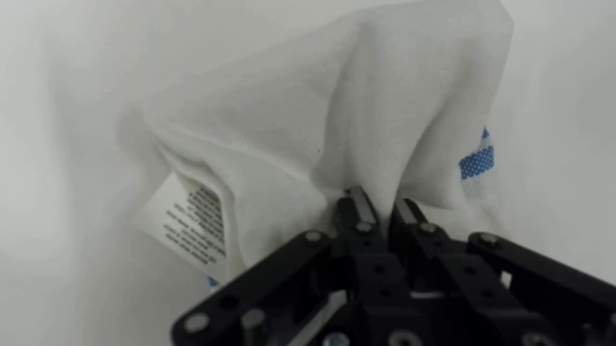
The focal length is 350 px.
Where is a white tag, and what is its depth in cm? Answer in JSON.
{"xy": [178, 217], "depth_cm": 16.5}
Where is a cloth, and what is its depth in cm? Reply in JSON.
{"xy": [352, 108], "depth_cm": 15.3}
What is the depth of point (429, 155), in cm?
15.7
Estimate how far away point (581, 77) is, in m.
0.19
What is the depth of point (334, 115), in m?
0.16
